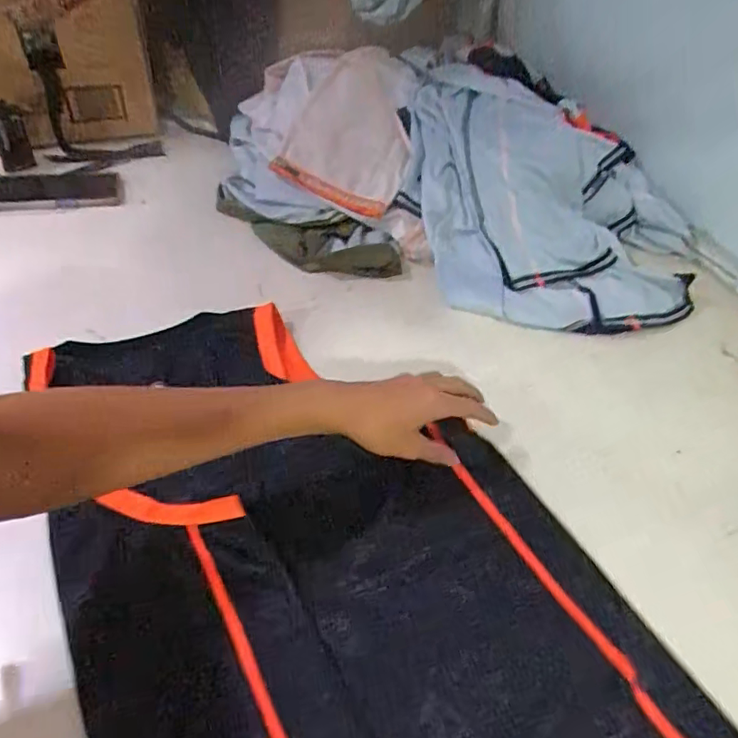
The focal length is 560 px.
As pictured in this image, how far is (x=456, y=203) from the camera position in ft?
2.373

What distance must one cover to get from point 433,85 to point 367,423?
0.596 metres

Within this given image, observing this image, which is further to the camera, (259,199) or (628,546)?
(259,199)

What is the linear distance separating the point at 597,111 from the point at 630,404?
0.607m

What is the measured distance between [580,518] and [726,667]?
0.472ft

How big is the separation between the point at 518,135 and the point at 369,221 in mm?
237

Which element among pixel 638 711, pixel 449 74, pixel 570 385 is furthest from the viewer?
pixel 449 74

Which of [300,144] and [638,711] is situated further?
[300,144]

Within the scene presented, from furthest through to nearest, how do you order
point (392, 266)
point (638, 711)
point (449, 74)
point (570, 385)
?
1. point (449, 74)
2. point (392, 266)
3. point (570, 385)
4. point (638, 711)

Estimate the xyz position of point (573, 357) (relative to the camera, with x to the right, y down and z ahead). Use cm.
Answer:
(23.3, -1.3, 63.2)

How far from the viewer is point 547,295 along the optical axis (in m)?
0.693

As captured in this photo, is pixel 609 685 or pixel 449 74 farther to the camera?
pixel 449 74

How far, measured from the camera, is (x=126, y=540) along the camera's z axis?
43.0 cm

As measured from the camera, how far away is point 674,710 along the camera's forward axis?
385 mm

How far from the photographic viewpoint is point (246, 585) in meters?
0.420

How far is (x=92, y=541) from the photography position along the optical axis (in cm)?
42.5

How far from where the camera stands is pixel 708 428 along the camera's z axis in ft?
1.923

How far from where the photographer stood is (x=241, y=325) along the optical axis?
606 mm

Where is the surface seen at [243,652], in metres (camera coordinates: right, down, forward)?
(-0.089, 0.200, 0.392)

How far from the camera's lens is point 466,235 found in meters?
0.723

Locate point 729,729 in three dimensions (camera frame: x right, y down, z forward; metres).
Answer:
(0.249, 0.249, 0.383)

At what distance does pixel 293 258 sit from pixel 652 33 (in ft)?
2.175

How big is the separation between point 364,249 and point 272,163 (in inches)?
7.19
